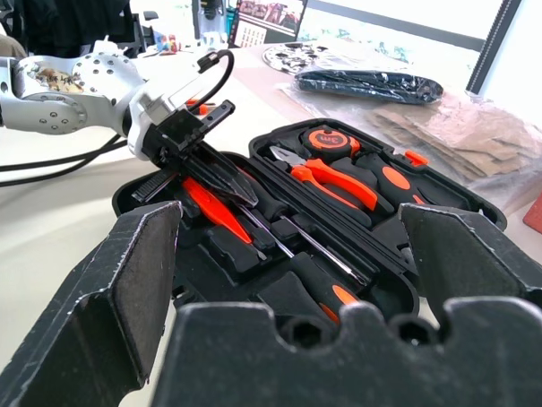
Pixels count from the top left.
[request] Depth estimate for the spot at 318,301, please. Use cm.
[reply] It's about 24.8 cm away.
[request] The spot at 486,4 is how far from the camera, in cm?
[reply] It's about 76.1 cm away.
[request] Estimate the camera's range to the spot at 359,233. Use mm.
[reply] About 293 mm from the camera.
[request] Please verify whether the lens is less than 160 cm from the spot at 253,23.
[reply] Yes
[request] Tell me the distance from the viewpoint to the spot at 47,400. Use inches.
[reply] Roughly 2.1 in.
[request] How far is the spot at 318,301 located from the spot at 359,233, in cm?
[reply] approx 7.5 cm
